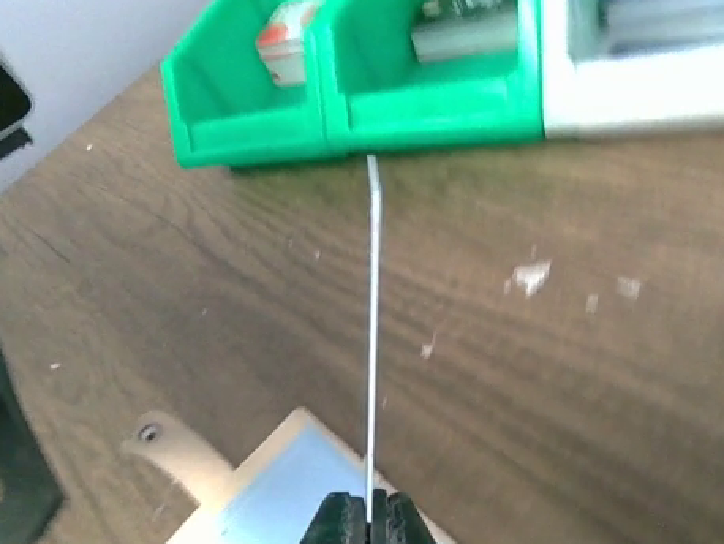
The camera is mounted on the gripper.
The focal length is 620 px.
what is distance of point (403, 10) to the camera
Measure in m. Its depth is about 0.42 meters.
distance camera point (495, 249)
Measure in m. The camera is 0.30 meters from point (495, 249).
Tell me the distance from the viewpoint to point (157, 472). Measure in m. Point (157, 472) sits about 0.29 meters away.
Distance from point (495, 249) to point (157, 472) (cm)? Estimated: 20 centimeters.
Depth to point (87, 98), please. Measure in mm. I'd say 662 millimeters.
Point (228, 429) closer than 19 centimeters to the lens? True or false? False.
